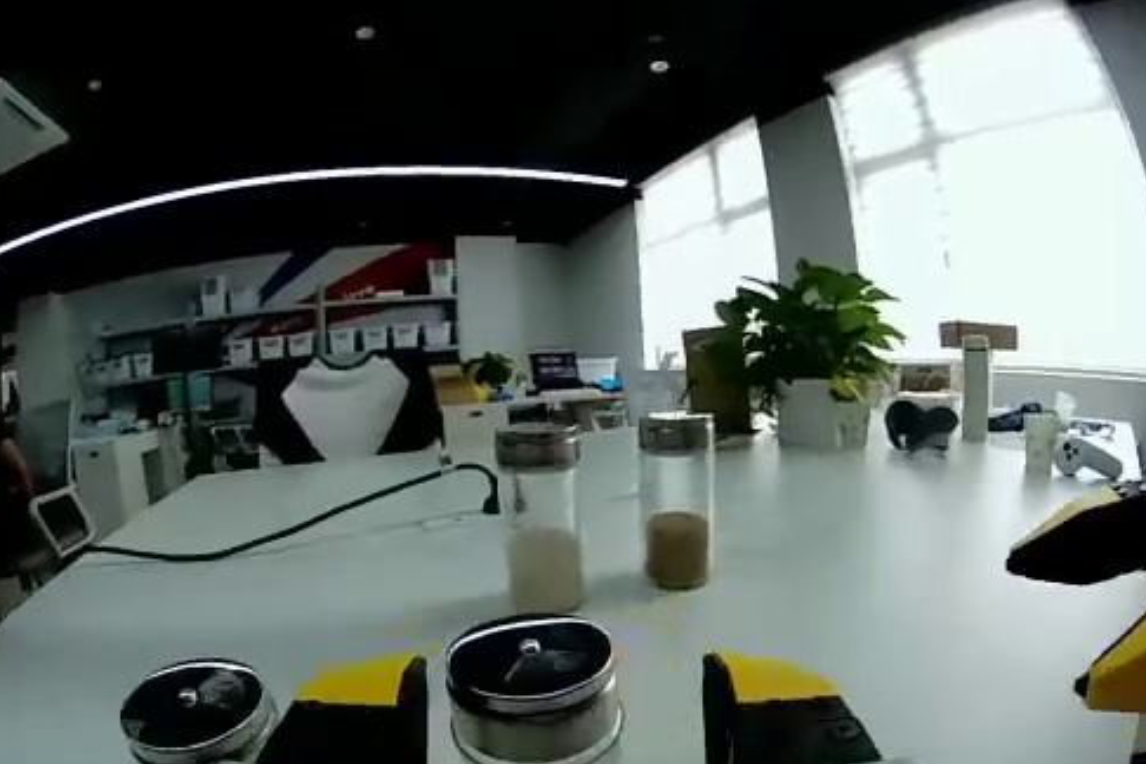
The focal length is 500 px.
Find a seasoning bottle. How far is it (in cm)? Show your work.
Location: (677, 456)
Edge pixels: (642, 501), (710, 501)
Apparent span = 710 - 642 = 68 px
Physical span ≈ 4.8 cm
Distance = focal length * physical span / apparent span = 500 * 4.8 / 68 = 35.3 cm
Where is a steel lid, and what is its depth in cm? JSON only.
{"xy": [531, 663], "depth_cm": 10.8}
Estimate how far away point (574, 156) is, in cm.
382.8
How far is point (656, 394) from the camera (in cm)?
193.3
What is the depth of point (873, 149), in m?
1.96
